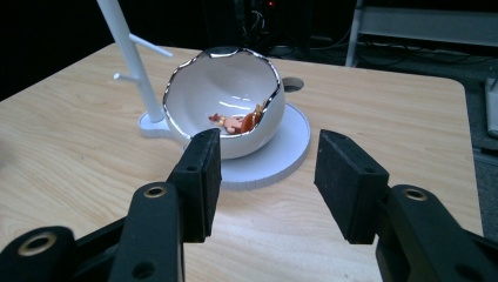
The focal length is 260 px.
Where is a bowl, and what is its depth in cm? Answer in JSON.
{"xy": [223, 93], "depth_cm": 34.6}
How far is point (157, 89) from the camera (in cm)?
48.3
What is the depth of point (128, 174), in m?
0.328
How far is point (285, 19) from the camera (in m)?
1.747
